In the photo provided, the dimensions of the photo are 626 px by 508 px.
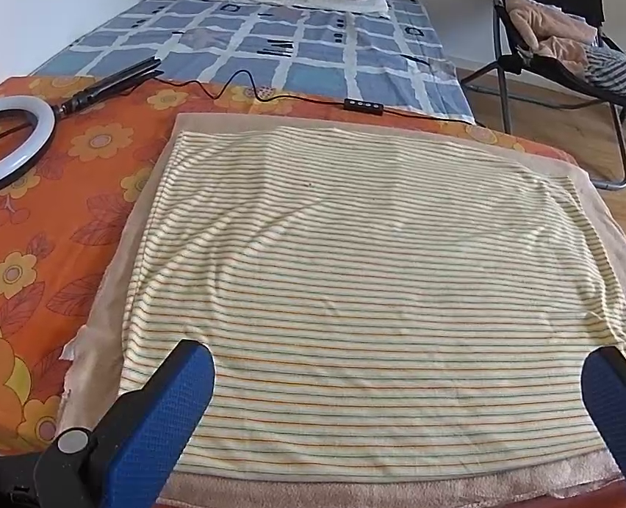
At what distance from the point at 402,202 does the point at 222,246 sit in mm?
227

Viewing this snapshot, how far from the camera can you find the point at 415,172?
59.8 centimetres

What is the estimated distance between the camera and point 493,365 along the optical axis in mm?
393

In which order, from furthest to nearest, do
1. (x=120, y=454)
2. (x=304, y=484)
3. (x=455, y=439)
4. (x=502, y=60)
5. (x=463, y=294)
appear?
(x=502, y=60) → (x=463, y=294) → (x=455, y=439) → (x=304, y=484) → (x=120, y=454)

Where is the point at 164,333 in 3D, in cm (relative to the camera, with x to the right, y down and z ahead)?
(-13.4, 7.1, 38.4)

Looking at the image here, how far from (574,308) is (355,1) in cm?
124.8

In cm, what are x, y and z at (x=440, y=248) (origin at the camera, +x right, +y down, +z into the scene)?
(14.4, -0.6, 49.8)

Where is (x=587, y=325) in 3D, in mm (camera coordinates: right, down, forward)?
(301, 86, 434)

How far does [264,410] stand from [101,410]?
13.8 cm

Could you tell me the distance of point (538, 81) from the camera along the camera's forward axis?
1.844m

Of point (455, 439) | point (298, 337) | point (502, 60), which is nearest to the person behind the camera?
point (455, 439)

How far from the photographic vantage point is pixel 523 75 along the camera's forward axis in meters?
1.844

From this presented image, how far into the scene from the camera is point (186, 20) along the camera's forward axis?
110.8 cm

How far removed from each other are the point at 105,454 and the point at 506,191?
0.617 metres

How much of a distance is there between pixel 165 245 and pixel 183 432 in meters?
0.381

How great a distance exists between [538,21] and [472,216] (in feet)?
3.808

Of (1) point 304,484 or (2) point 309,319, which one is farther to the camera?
(2) point 309,319

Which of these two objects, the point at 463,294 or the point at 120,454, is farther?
the point at 463,294

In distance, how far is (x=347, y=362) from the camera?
1.270ft

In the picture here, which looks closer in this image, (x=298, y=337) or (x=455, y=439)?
(x=455, y=439)

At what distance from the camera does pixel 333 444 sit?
13.15 inches

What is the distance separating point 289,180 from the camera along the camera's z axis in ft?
1.818

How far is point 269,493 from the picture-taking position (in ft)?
1.001
